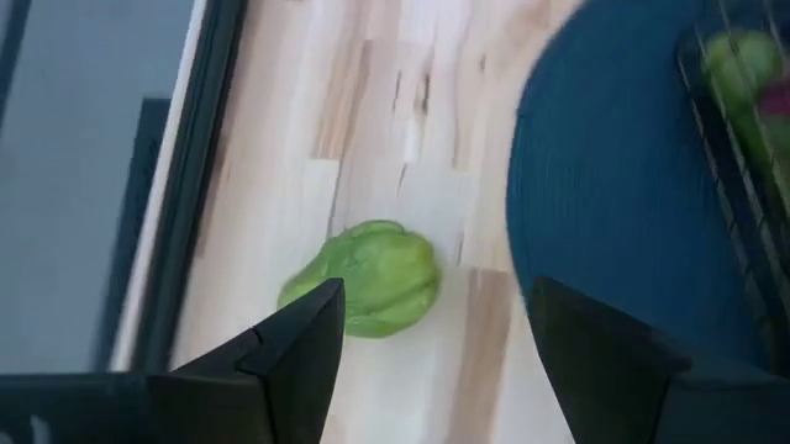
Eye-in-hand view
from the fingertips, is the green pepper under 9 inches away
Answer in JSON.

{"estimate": true}

